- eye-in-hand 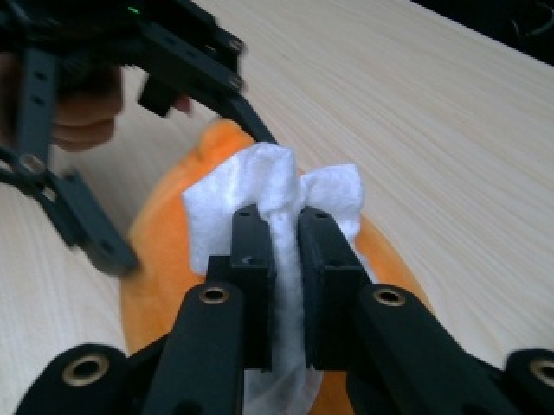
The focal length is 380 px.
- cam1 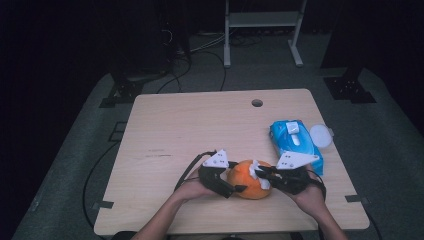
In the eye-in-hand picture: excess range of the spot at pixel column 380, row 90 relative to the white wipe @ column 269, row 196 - 0.286 m
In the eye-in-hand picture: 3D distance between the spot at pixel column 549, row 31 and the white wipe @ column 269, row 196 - 1.839 m
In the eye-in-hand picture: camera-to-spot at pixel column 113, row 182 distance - 0.267 m
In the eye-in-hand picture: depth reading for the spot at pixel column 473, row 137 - 0.349 m
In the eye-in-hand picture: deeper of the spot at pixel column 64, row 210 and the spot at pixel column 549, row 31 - the spot at pixel column 549, row 31
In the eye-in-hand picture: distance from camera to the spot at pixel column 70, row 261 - 0.221 m
